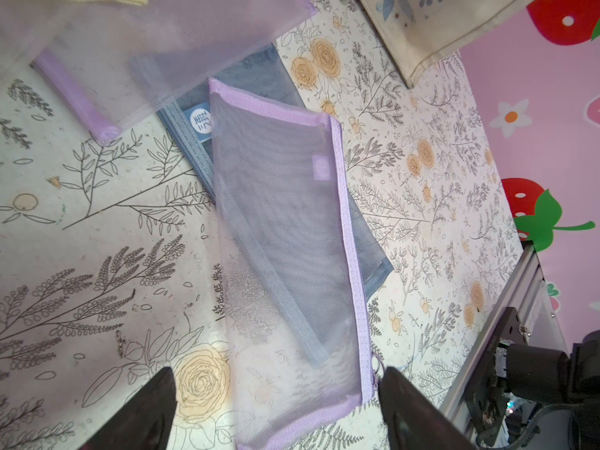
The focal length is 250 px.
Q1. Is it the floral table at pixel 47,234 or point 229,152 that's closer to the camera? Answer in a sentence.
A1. The nearer one is the floral table at pixel 47,234.

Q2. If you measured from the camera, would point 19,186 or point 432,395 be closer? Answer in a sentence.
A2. That would be point 19,186.

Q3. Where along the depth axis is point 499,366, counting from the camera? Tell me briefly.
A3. Estimated at 33.3 cm.

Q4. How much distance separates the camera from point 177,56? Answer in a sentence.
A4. The depth is 16.7 cm.

